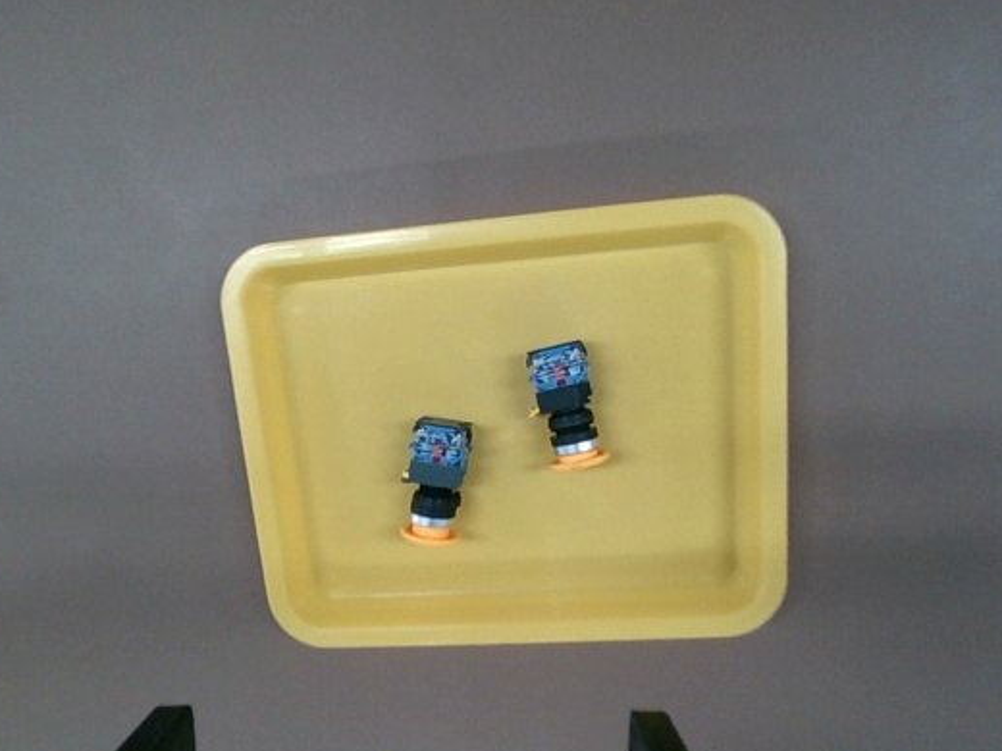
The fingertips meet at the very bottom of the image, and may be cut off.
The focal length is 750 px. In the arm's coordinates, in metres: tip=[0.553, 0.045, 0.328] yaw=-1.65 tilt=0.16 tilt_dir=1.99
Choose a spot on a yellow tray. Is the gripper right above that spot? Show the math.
Yellow tray: pixel (359, 336)
Where the gripper would land: (521, 453)
Offset right in the picture ~ -0.104 m
Offset up in the picture ~ 0.076 m
Picture right, in the arm's axes = (cos(yaw), sin(yaw)) = (cos(-1.65), sin(-1.65)) = (-0.079, -0.997)
Picture up, in the arm's axes = (-sin(yaw), cos(yaw)) = (0.997, -0.079)
Move = offset right * picture right + offset up * picture up = -0.104 * (-0.079, -0.997) + 0.076 * (0.997, -0.079) = (0.084, 0.098) m
Target = tip + move = (0.553, 0.045) + (0.084, 0.098) = (0.637, 0.143) m
Length of the move = sqrt(0.084**2 + 0.098**2) = 0.129 m
Lined up (within 0.02 m)? 0.129 >= 0.02, so no
